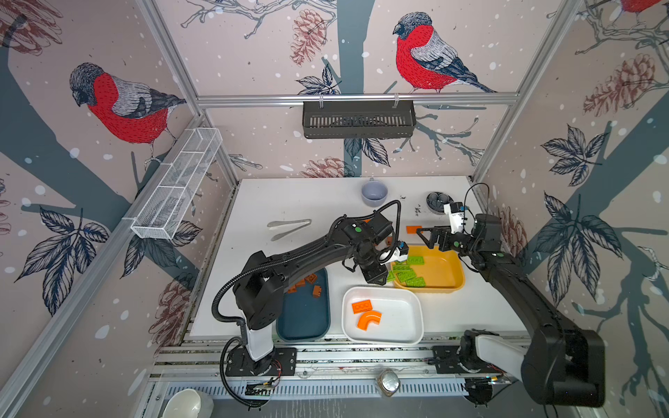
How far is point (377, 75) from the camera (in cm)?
93.1
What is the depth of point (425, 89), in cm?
97.2
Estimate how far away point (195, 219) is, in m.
0.99
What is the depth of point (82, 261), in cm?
55.9
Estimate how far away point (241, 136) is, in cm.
111.8
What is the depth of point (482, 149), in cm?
117.1
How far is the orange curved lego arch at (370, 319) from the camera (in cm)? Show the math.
Edges: (357, 324), (382, 314)
Real span ≈ 8.9 cm
Apparent span = √((382 − 357)² + (324 − 314)²) = 27 px
Focal length ≈ 250 px
Depth = focal length × real span / apparent span = 250 × 8.9 / 27 = 82.4 cm
